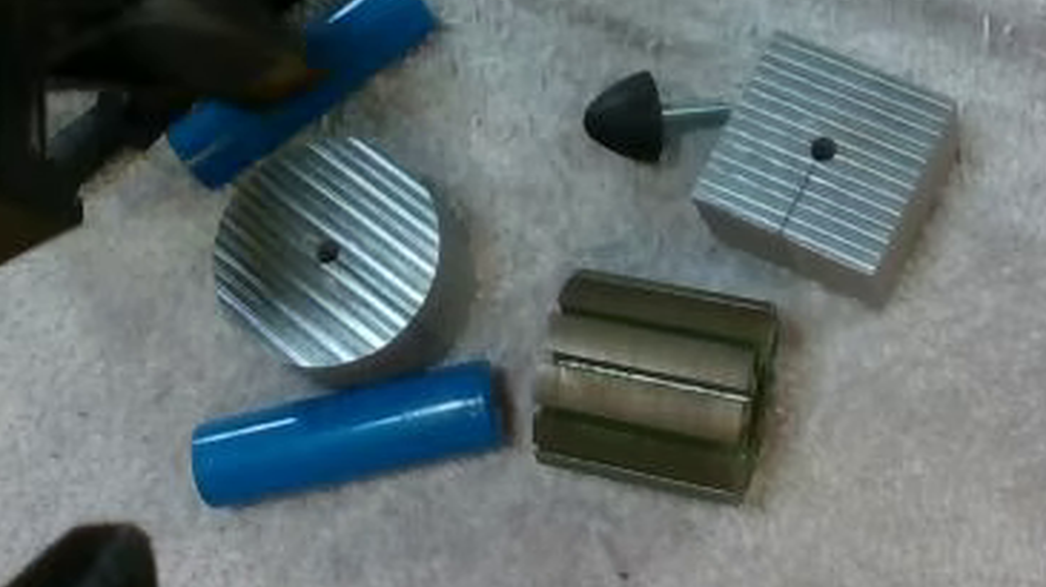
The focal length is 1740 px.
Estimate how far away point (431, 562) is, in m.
0.359
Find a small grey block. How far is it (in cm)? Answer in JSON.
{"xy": [823, 173], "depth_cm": 33.9}
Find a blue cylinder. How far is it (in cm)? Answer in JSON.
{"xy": [428, 416], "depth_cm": 35.1}
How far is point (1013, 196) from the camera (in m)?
0.357
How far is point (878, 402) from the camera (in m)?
0.349
